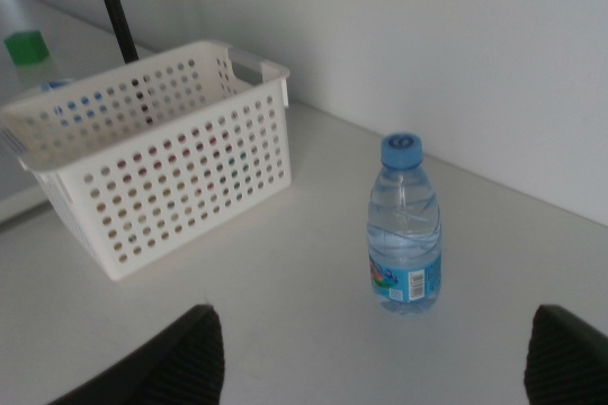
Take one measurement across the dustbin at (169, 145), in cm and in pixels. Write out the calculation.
Actual span ≈ 22.1 cm
Edges: (126, 67), (214, 227)
Span in the image = √((214 - 126)² + (227 - 67)²) = 183 px
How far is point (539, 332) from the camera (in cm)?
11.0
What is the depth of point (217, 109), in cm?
51.1
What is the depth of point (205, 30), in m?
0.92
